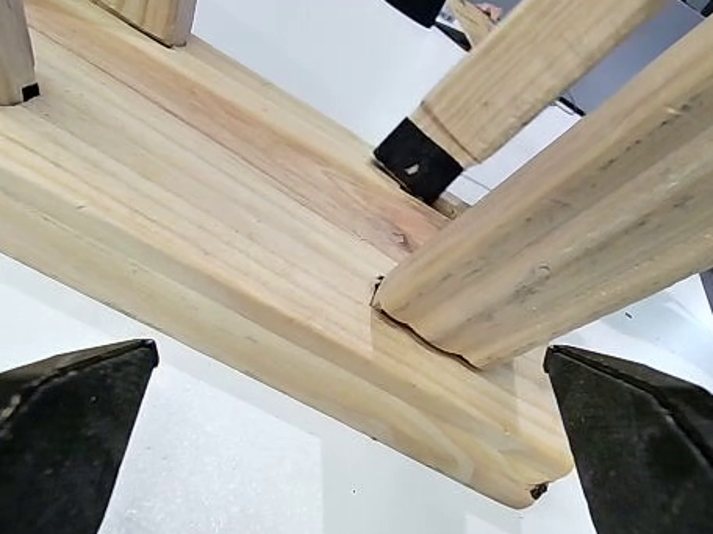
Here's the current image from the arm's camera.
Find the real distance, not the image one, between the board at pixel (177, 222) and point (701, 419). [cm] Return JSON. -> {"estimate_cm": 12.0}
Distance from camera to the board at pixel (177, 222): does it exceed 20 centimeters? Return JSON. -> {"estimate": false}
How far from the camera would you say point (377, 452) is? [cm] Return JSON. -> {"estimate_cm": 13.7}
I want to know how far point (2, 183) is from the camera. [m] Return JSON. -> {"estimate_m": 0.119}
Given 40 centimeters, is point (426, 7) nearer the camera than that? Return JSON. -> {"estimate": false}
